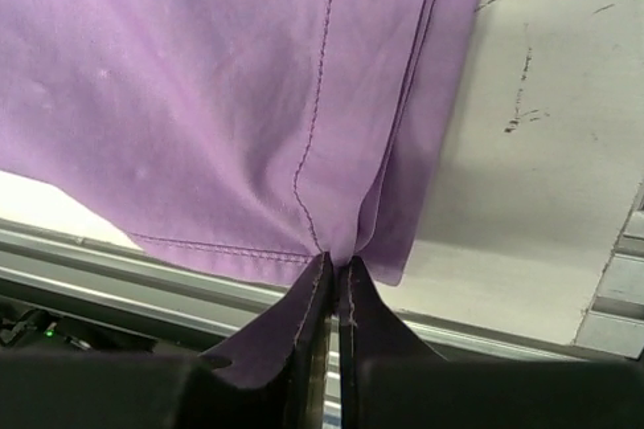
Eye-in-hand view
Q: To reach the trousers at (x=161, y=57), which vertical direction in the picture must the aluminium frame rail at (x=69, y=262) travel? Answer in JSON.
A: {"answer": "up"}
Q: Say right or left: where is the trousers at (x=161, y=57) relative to the gripper jaws in the photo? Answer in JSON.
A: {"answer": "left"}
Q: Does the aluminium frame rail at (x=69, y=262) have to move farther from or closer to the camera to get to the trousers at (x=161, y=57)? Answer in JSON.
A: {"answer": "closer"}
